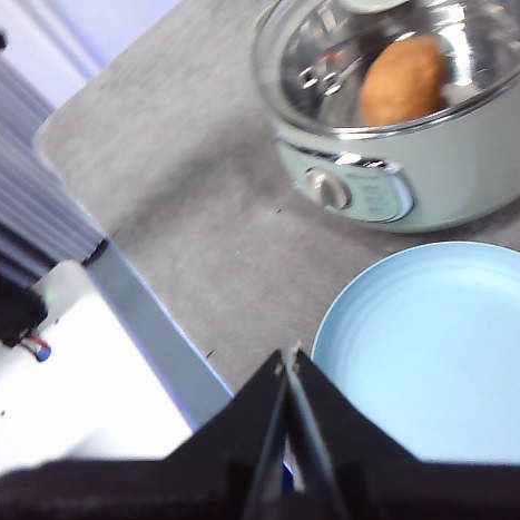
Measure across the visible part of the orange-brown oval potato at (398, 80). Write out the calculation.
Real span ~ 6.4 cm
Edge pixels: (362, 88), (443, 72)
Span in pixels = sqrt((443 - 362)**2 + (88 - 72)**2) = 83 px
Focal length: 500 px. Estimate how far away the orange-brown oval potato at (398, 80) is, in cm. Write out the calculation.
Depth = focal length * real span / span in pixels = 500 * 6.4 / 83 = 38.6 cm
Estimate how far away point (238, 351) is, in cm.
44.3
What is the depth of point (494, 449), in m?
0.329
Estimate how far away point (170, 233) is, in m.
0.551
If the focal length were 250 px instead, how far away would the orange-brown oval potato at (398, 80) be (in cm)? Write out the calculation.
Depth = focal length * real span / span in pixels = 250 * 6.4 / 83 = 19.3 cm
